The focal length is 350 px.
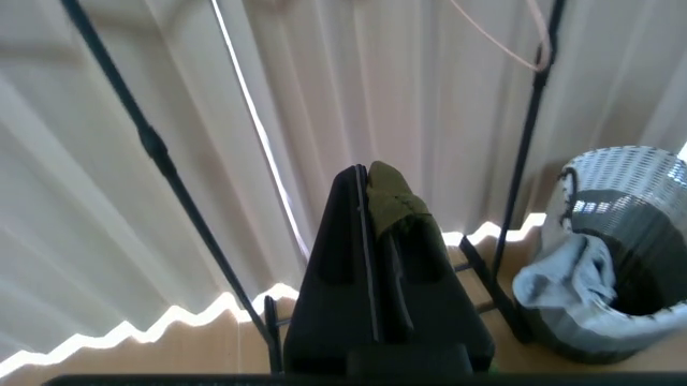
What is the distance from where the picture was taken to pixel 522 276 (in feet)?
2.58

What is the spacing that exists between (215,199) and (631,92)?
1201mm

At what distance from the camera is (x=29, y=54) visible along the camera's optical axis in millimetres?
624

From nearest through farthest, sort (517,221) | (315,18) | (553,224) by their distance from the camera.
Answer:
1. (315,18)
2. (553,224)
3. (517,221)

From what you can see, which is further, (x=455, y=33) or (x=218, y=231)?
(x=218, y=231)

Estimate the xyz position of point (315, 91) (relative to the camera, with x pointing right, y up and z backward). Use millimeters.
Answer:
(-55, 230, -811)

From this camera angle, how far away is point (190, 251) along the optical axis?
1070mm

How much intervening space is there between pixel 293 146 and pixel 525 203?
85.2 cm

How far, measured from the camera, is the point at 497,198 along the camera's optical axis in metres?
1.19

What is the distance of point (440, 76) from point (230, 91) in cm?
49.2

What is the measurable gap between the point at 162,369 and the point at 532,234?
138.7cm

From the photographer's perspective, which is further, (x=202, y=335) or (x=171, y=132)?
(x=202, y=335)

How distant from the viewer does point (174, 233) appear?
100.3cm

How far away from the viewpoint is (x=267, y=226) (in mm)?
1049

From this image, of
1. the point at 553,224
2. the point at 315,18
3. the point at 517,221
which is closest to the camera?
the point at 315,18

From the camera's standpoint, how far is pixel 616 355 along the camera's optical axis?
0.87m

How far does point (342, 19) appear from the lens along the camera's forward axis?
2.347ft

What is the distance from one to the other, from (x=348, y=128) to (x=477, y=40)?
358 millimetres

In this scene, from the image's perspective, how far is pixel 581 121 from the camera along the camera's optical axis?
101.6cm

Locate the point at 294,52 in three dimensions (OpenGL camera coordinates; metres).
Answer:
(-0.096, 0.302, -0.760)

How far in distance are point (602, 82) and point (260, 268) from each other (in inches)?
45.48

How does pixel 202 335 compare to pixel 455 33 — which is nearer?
pixel 455 33

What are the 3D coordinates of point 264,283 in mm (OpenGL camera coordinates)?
(-265, -331, -1247)
